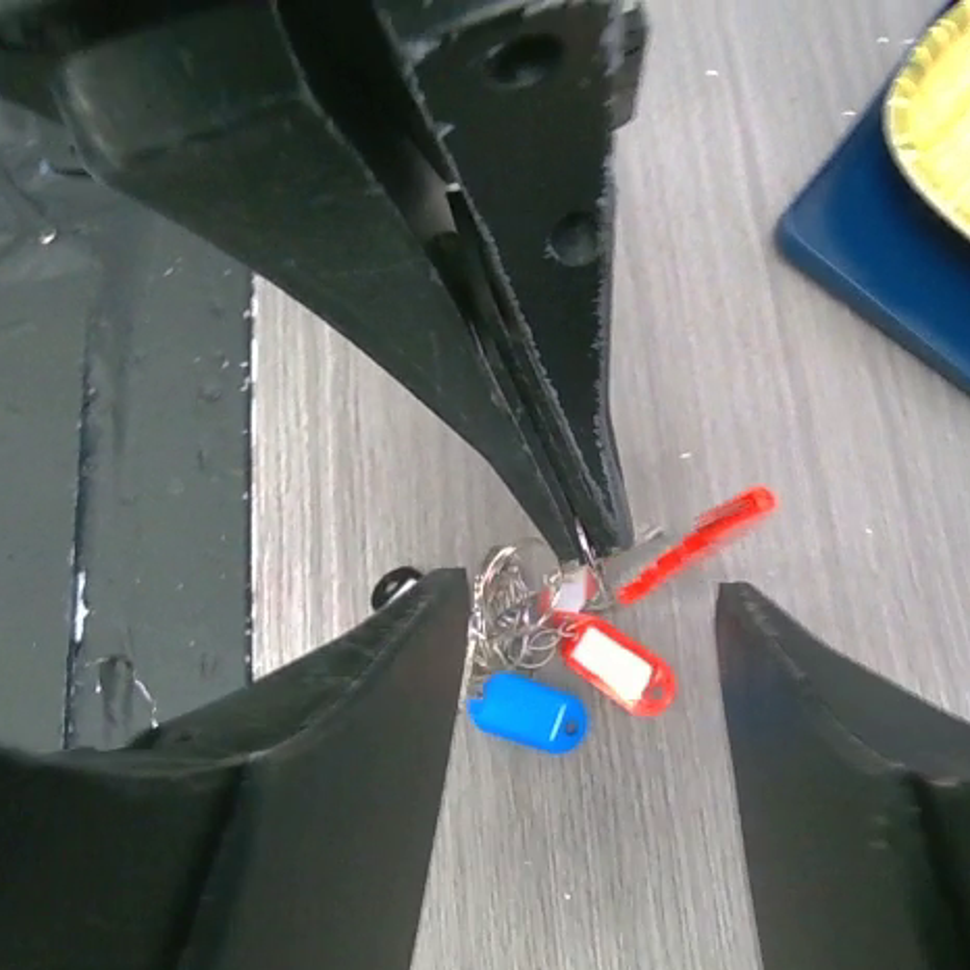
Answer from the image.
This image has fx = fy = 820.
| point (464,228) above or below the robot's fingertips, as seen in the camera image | above |
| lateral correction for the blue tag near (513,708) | left |
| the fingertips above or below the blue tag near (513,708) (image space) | above |
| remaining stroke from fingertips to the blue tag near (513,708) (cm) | 4.5 |
